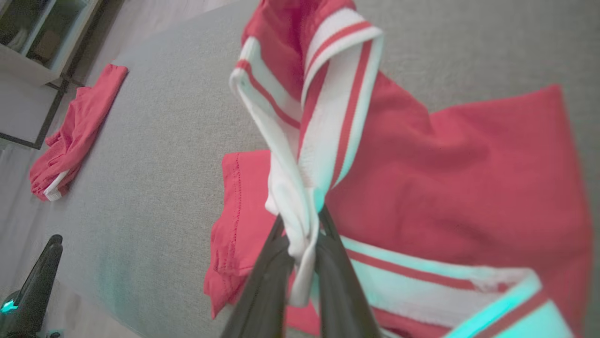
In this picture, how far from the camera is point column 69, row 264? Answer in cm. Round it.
About 36 cm from the camera.
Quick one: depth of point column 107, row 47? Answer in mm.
It's roughly 1533 mm from the lens.
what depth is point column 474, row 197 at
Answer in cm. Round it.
It's 13 cm away.
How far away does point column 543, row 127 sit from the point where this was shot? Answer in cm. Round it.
Somewhere near 13 cm.
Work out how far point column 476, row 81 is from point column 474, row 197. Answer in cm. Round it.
That's roughly 9 cm.
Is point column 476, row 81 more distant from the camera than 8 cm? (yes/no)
Yes.
